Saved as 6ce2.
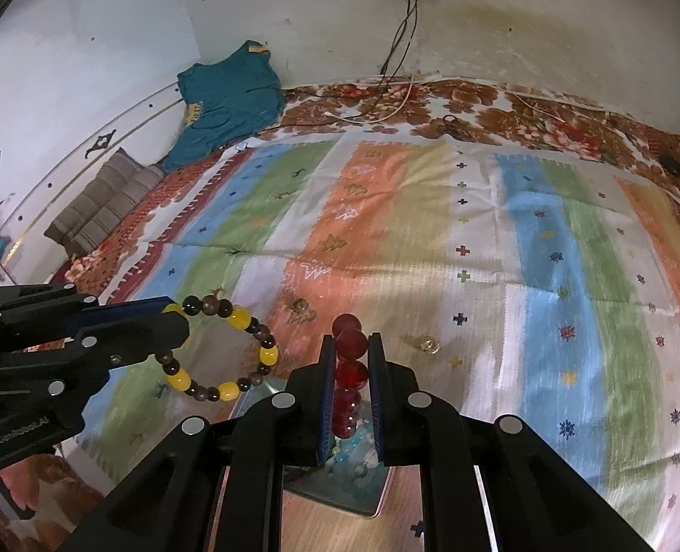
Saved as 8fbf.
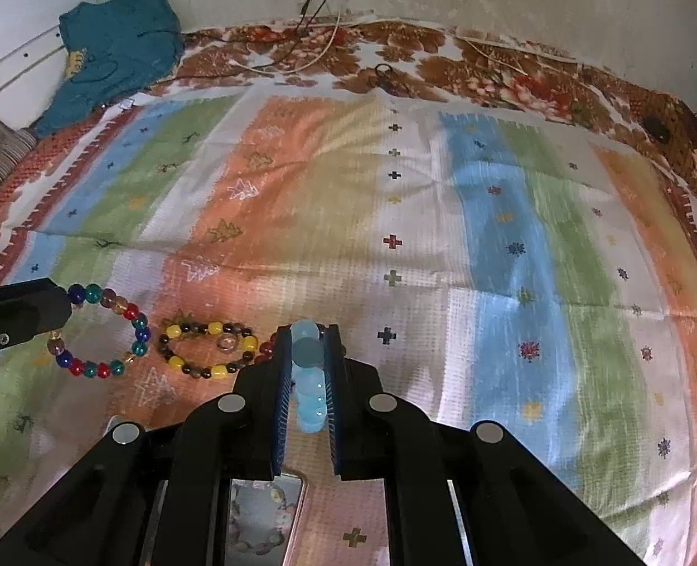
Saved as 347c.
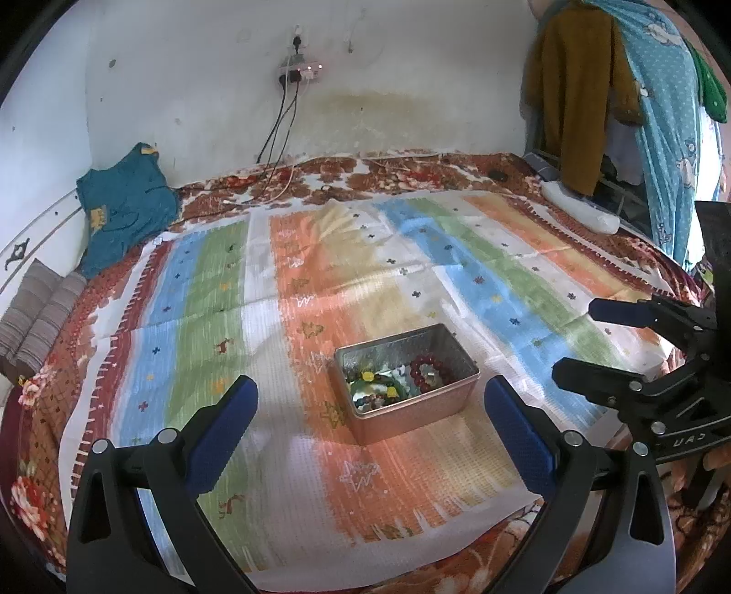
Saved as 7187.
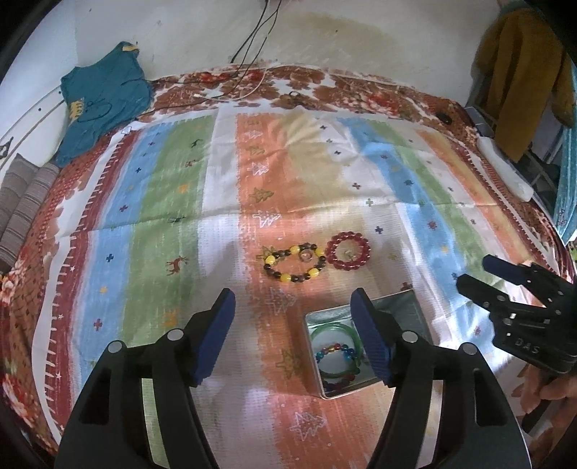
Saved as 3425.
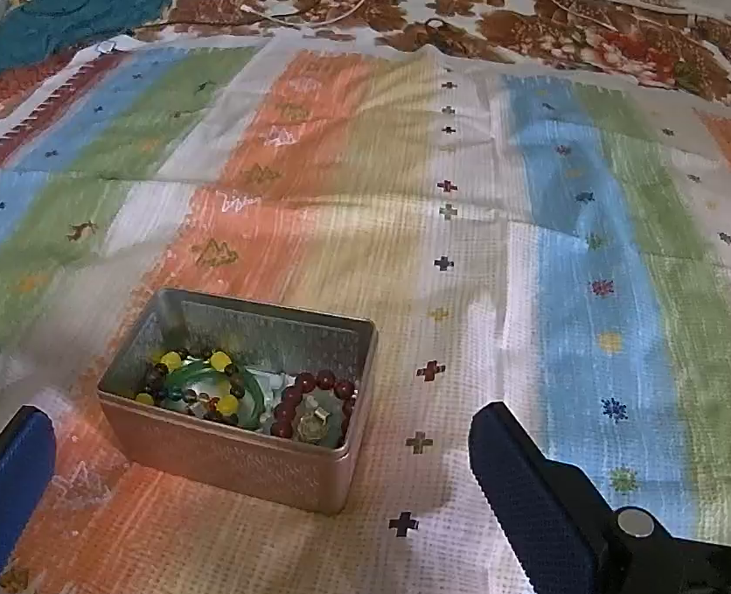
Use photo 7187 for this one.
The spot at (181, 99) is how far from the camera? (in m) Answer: The camera is 0.592 metres from the spot at (181, 99).
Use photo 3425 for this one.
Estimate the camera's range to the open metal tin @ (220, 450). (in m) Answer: It's 0.262 metres away.
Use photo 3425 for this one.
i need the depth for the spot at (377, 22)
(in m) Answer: It's about 0.849 metres away.
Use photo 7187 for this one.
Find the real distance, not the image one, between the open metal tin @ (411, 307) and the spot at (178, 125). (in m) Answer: 0.668 metres or so.
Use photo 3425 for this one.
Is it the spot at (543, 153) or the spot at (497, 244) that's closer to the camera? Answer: the spot at (497, 244)
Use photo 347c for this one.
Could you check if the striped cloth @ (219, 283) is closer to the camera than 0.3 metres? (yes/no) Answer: No.
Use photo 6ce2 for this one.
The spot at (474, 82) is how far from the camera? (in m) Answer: The spot at (474, 82) sits about 0.700 metres away.
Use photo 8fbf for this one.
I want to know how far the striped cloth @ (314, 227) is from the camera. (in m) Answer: About 0.368 metres from the camera.
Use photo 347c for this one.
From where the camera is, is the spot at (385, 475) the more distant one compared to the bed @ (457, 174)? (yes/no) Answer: No.
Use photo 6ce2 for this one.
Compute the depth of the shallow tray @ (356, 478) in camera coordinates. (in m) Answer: I'd estimate 0.223 metres.
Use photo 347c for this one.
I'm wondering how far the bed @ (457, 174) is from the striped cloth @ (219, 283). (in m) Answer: Roughly 0.980 metres in a straight line.
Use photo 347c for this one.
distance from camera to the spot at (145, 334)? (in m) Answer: I'd say 0.380 metres.
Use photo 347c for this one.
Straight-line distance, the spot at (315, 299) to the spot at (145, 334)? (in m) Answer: About 0.327 metres.
